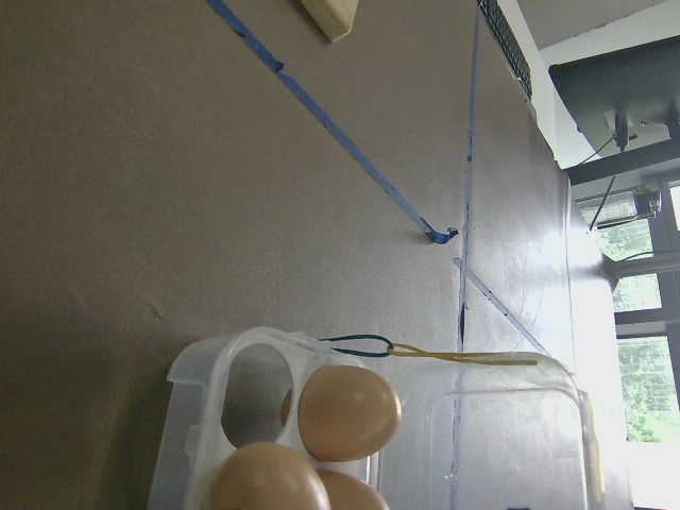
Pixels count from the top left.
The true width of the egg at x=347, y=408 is 4.7 cm.
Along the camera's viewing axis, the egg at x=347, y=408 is 21.8 cm out.
